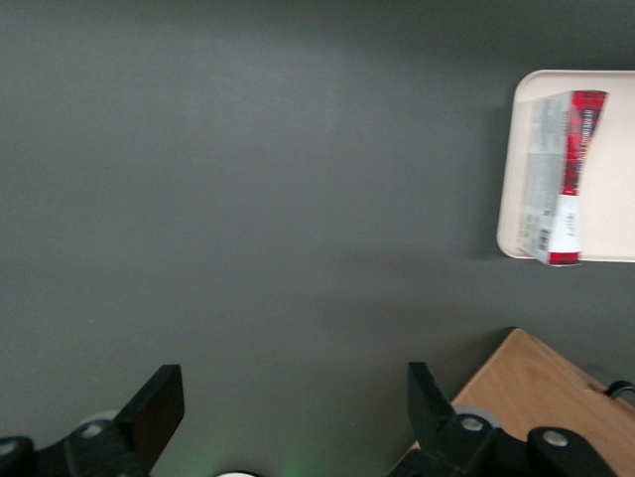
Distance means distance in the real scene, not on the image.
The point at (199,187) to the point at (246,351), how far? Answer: I'd say 11.1 inches.
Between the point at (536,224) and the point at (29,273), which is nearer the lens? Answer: The point at (536,224), it seems.
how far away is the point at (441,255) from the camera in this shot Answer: Roughly 23.3 inches.
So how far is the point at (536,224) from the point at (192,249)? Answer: roughly 20.0 inches
